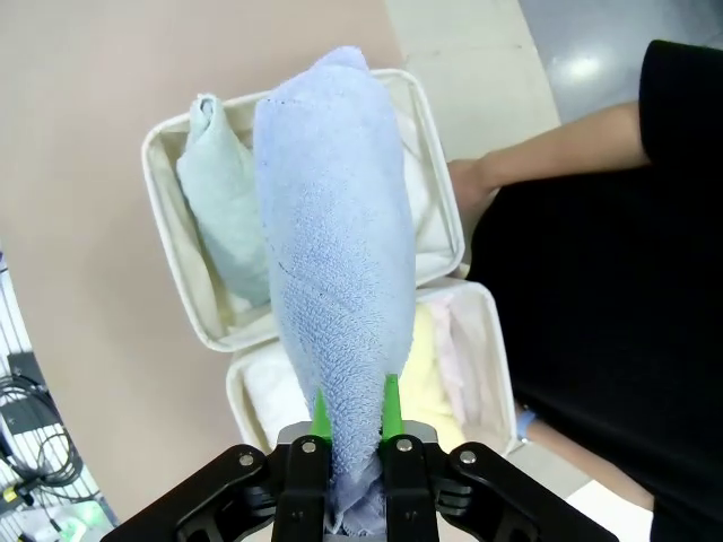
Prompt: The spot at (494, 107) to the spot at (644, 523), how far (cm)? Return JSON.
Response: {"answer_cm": 155.3}

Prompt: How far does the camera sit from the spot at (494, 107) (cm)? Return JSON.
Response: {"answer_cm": 147.9}

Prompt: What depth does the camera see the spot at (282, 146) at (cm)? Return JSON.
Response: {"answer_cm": 18.2}

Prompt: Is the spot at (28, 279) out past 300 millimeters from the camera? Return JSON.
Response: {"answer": true}

